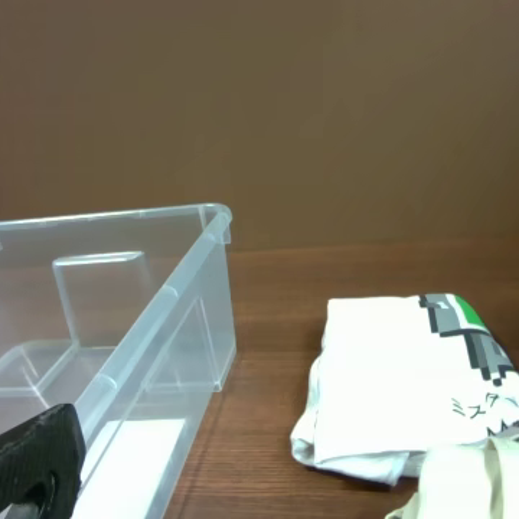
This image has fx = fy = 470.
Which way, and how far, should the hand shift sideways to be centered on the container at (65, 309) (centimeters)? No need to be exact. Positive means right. -25
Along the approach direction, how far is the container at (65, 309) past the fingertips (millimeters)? 323
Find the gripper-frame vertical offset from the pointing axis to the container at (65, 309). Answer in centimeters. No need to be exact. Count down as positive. 17
